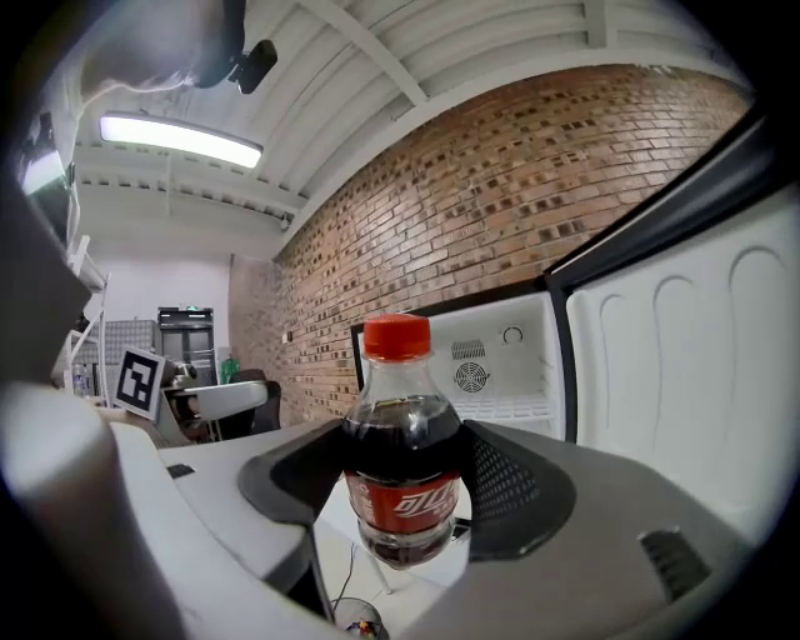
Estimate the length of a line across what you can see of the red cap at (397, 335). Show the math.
Real size ≈ 2.1 cm
Endpoints: (397, 314), (397, 360)
Size in the image = 360 − 314 = 46 px
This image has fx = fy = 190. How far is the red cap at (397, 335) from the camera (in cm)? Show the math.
Distance = focal length × real size ÷ size in the image = 190 × 2.1 ÷ 46 = 8.7 cm
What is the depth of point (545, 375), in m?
0.30
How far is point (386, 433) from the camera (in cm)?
7.8
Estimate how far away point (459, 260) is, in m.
0.77
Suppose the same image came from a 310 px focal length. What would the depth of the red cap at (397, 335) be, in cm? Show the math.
Distance = focal length × real size ÷ size in the image = 310 × 2.1 ÷ 46 = 14.2 cm
